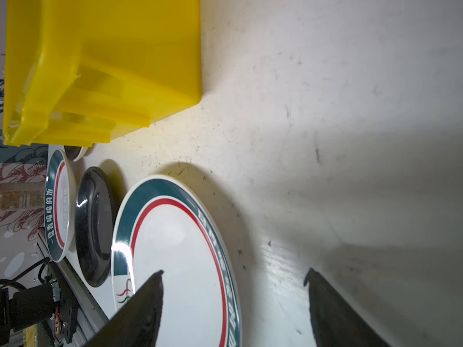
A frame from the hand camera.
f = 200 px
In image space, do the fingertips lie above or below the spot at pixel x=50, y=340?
above
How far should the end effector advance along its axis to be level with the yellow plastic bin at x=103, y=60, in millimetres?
47 millimetres
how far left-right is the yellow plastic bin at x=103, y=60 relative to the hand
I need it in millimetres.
64 millimetres to the left
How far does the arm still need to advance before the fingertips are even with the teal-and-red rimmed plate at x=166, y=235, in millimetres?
78 millimetres
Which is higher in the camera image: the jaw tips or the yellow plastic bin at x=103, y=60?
the yellow plastic bin at x=103, y=60
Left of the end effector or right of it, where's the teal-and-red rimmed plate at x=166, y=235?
left
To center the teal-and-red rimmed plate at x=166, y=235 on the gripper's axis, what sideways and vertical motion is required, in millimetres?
64 millimetres to the left, 46 millimetres down
